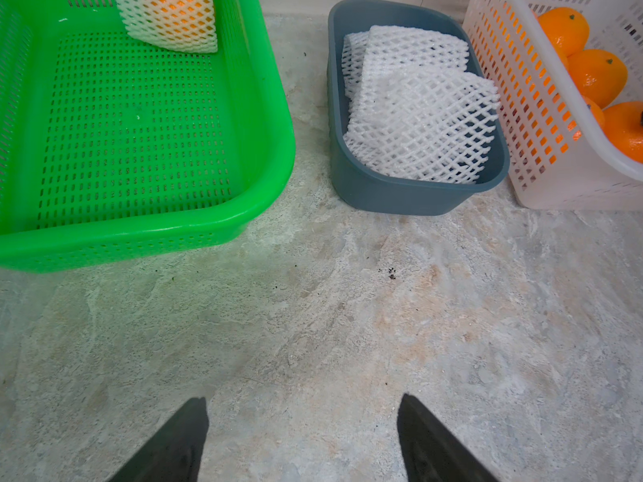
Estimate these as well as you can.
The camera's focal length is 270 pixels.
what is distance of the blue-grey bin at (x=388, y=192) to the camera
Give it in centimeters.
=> Close to 24.5 centimeters.
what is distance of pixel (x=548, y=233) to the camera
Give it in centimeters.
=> Close to 31.1 centimeters.
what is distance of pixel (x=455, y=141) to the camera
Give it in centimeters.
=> Close to 25.9 centimeters.
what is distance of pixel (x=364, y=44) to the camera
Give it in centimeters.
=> Close to 32.5 centimeters.
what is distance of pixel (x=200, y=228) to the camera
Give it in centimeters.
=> Close to 14.7 centimeters.
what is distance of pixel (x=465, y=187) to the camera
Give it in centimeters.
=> Close to 23.6 centimeters.
